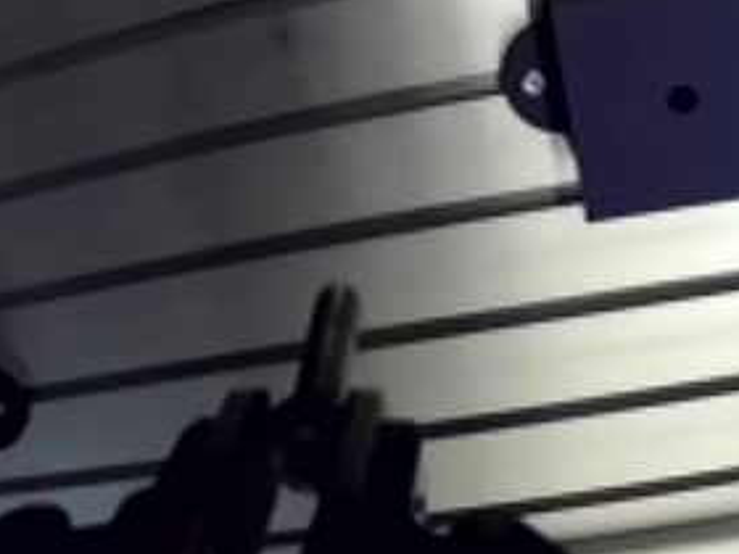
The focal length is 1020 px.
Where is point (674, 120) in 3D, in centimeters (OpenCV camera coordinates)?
(9.7, -5.1, 31.2)

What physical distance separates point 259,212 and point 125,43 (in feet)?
0.298

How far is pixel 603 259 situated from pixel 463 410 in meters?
0.094

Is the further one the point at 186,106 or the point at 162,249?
the point at 162,249

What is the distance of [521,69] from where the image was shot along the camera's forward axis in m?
0.374

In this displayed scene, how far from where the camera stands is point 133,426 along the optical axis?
0.474 metres

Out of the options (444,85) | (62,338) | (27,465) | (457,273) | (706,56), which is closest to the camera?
(706,56)

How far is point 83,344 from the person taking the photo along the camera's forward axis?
0.459 meters

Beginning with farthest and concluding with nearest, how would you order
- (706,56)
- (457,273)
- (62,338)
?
(62,338) > (457,273) > (706,56)

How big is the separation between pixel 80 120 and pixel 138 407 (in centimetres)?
13.9

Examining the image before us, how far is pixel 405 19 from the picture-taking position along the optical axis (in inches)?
14.99

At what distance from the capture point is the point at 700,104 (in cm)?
30.9

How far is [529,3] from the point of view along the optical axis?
1.221ft

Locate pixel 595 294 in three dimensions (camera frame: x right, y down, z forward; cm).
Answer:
(9.6, 0.7, 42.2)

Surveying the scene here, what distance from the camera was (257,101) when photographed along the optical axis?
0.400 m

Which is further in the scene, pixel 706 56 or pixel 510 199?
pixel 510 199

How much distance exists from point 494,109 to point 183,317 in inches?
6.49

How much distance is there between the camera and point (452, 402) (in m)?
0.447

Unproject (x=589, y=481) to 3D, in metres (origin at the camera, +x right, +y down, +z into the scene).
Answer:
(0.101, 0.095, 0.455)

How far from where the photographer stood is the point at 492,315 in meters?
0.433

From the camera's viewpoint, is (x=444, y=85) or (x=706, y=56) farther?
(x=444, y=85)

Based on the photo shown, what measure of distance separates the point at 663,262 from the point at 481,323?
82mm

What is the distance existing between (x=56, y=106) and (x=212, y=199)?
0.079 meters
